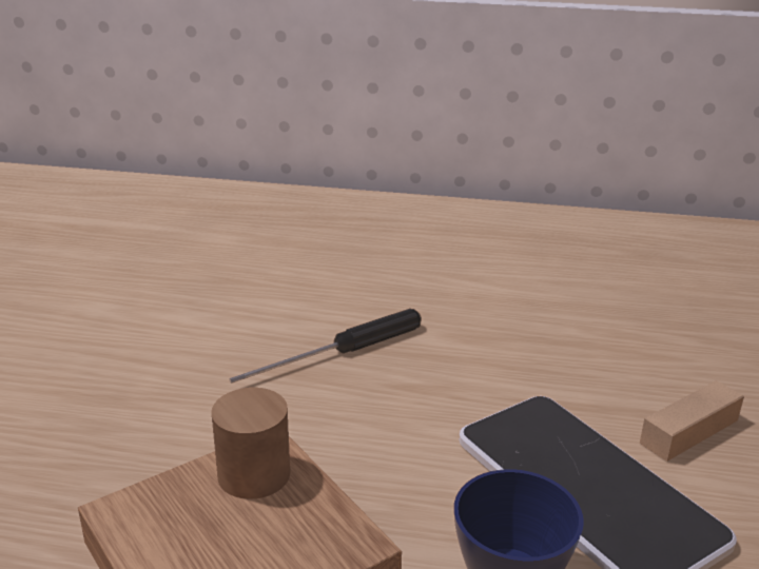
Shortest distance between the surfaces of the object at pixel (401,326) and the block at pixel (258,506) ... 0.075 m
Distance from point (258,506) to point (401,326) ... 0.213 m
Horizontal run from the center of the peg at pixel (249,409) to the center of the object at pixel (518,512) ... 0.139 m
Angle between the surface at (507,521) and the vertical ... 17 deg
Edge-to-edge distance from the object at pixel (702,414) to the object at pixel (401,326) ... 0.177 m
